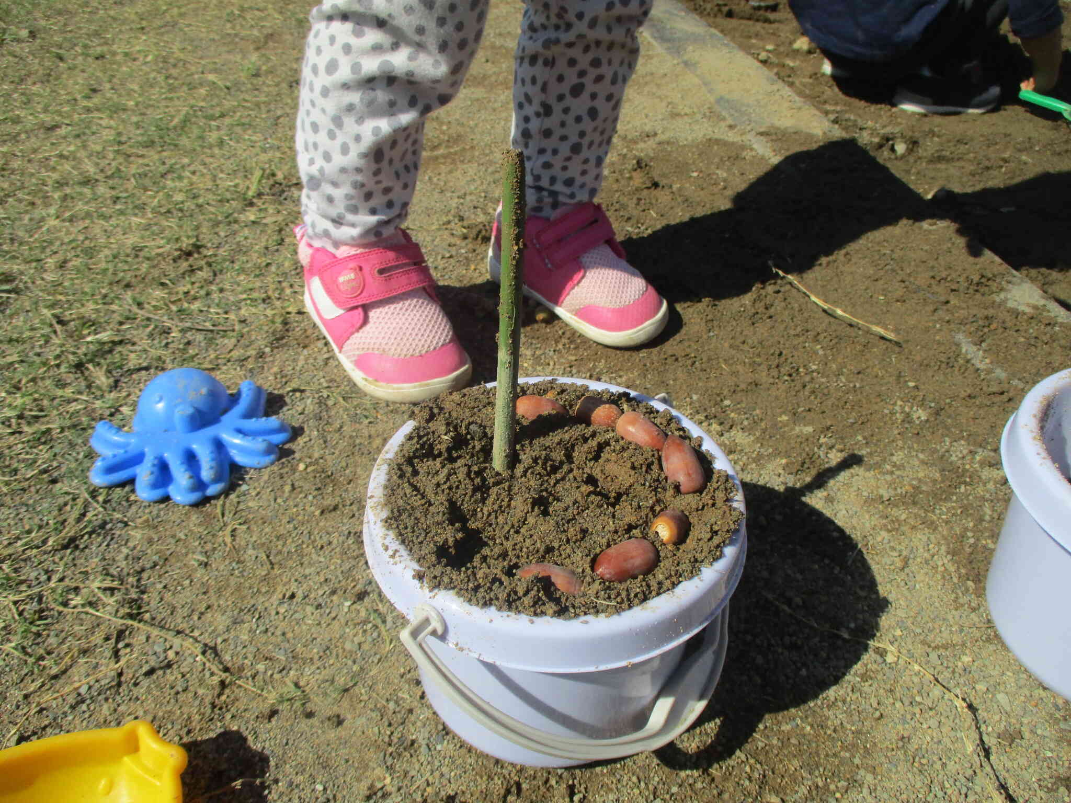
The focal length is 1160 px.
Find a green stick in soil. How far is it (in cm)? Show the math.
Pixel: (508, 310)
Opposite edges: (504, 471), (514, 150)
Size in pixels = √((514 - 504)² + (471 - 150)²) = 321 px
True size ≈ 13.1 cm
Distance from the camera = focal length × true size / size in pixels = 1160 × 13.1 / 321 = 47.3 cm
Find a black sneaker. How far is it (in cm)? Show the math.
Pixel: (948, 92)
Opposite edges: (893, 95), (999, 89)
Size in pixels = √((999 - 893)² + (95 - 89)²) = 106 px
True size ≈ 10.5 cm
Distance from the camera = focal length × true size / size in pixels = 1160 × 10.5 / 106 = 114.9 cm
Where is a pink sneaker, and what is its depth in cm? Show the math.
Pixel: (586, 276)
Opposite edges: (498, 210), (657, 334)
Size in pixels = √((657 - 498)² + (334 - 210)²) = 202 px
True size ≈ 13.0 cm
Distance from the camera = focal length × true size / size in pixels = 1160 × 13.0 / 202 = 74.7 cm
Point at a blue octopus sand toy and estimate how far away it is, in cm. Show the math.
Pixel: (188, 439)
Opposite edges: (93, 465), (282, 422)
Size in pixels = √((282 - 93)² + (465 - 422)²) = 194 px
True size ≈ 10.6 cm
Distance from the camera = focal length × true size / size in pixels = 1160 × 10.6 / 194 = 63.4 cm
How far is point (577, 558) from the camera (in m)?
0.480
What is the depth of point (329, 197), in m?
0.648
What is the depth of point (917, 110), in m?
1.148
